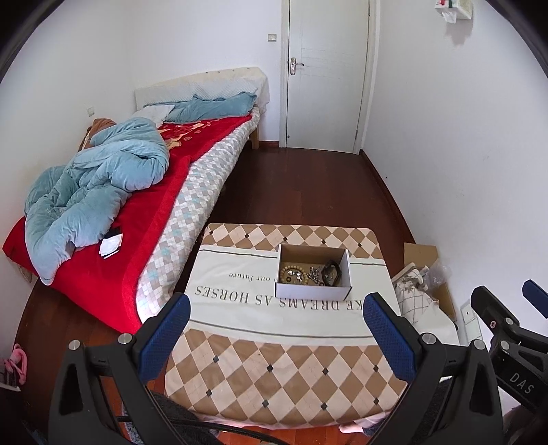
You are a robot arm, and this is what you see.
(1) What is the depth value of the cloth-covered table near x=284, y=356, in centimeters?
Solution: 40.2 cm
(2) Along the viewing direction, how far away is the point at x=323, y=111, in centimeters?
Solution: 192.8 cm
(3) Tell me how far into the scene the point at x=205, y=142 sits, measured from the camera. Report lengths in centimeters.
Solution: 115.8 cm
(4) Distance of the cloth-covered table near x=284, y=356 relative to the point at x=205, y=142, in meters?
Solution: 1.206 m
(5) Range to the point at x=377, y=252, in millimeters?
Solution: 617 mm
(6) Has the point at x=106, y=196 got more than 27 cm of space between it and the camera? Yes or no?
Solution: yes
